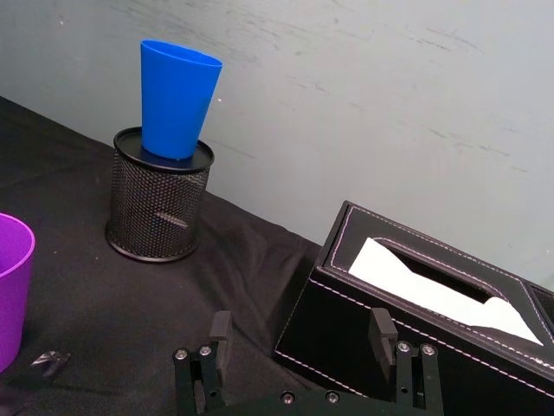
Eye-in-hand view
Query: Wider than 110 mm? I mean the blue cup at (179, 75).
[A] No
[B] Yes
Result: A
